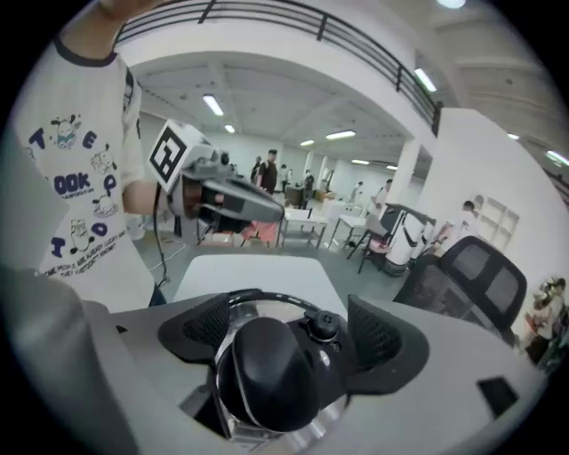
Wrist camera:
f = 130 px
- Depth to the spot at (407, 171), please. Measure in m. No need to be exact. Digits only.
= 2.1
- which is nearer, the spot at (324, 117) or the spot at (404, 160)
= spot at (404, 160)
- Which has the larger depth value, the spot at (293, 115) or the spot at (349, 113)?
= spot at (293, 115)
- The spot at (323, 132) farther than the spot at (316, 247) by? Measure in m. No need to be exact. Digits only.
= 1.7
